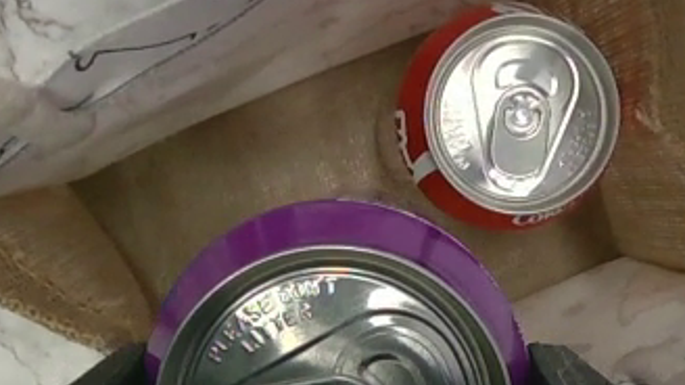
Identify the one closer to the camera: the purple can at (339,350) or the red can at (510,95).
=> the purple can
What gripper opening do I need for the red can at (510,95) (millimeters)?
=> approx. 60 millimeters
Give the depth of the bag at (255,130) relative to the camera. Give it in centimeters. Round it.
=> approx. 33 centimeters
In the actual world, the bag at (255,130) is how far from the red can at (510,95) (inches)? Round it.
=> approx. 5 inches
